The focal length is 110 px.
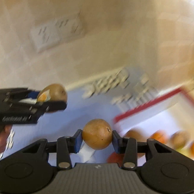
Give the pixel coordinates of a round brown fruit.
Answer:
(97, 133)

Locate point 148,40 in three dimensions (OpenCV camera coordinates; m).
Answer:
(0.135, -0.153, 0.249)

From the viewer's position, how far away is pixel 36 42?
30.7 centimetres

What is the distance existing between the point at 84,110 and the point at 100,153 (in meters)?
0.156

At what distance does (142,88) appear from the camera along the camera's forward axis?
335 mm

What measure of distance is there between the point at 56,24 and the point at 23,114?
306mm

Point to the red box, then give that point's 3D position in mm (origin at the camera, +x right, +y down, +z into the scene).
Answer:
(149, 103), at (127, 14, 252)

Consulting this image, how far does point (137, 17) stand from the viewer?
9.38 inches

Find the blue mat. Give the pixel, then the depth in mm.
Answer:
[73, 116], 358 mm

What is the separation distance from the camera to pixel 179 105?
27.4 centimetres

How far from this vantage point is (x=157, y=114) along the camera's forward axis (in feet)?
0.948

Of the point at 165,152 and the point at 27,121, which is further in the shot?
the point at 27,121

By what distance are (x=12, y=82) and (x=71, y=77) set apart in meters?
0.255

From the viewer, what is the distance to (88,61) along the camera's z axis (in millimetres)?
413

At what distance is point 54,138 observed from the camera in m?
0.312

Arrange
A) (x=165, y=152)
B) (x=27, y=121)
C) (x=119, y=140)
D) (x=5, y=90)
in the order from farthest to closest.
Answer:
(x=5, y=90), (x=27, y=121), (x=119, y=140), (x=165, y=152)

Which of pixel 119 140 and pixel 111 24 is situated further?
pixel 111 24

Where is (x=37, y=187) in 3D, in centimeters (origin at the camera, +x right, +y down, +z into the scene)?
(-2.7, 4.0, 3.2)

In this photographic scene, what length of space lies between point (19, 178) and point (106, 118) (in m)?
0.300

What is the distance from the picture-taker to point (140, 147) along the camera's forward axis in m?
0.083
